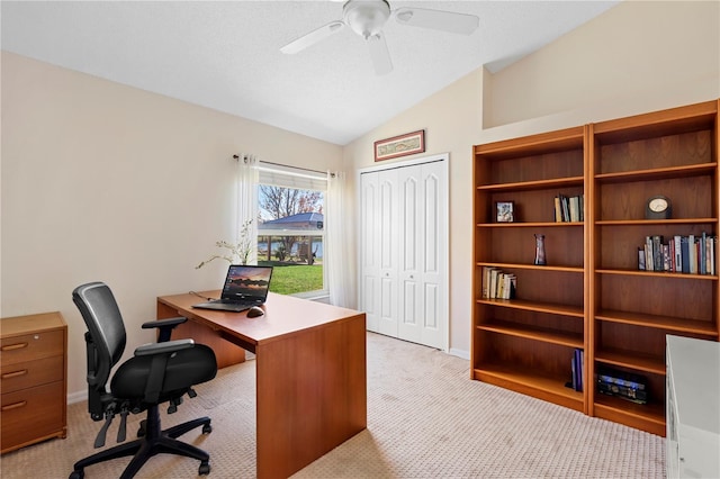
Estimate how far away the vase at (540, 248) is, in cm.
280.3
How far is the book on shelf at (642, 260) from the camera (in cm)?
234.2
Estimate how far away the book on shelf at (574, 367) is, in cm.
251.4
